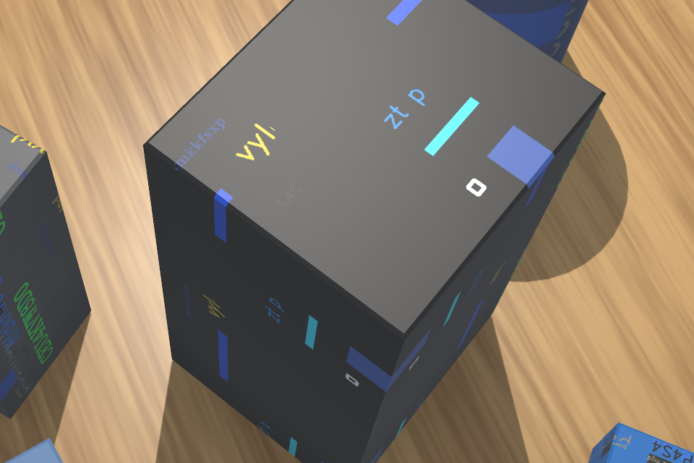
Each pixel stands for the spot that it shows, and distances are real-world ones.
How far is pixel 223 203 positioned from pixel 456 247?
4.6 cm

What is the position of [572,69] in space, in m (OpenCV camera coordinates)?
(0.077, -0.055, 0.406)

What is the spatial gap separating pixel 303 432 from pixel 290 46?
0.368ft

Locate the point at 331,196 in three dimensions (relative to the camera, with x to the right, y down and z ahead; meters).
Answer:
(-0.003, -0.007, 0.234)

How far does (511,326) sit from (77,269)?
13.0 centimetres

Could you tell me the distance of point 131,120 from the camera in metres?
0.382

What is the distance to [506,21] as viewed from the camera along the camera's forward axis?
34.1 cm

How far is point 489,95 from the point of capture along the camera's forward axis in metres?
0.248

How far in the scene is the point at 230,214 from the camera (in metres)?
0.233

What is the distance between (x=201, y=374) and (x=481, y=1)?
131mm

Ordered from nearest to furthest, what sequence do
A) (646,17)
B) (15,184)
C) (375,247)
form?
(375,247) < (15,184) < (646,17)

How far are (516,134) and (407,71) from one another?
0.086ft

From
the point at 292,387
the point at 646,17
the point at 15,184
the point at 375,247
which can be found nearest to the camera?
the point at 375,247

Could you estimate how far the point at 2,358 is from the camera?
307mm

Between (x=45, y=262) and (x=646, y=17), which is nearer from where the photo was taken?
(x=45, y=262)

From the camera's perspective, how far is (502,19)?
340 millimetres

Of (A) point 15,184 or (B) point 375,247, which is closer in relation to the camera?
(B) point 375,247

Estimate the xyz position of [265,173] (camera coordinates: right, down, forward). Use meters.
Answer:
(-0.016, -0.011, 0.235)

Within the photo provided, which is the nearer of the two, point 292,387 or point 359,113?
point 359,113

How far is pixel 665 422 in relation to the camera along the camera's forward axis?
0.353 meters

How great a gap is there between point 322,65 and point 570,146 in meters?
0.056

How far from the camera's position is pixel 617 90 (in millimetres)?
403

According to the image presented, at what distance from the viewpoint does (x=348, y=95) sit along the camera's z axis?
24.5 cm
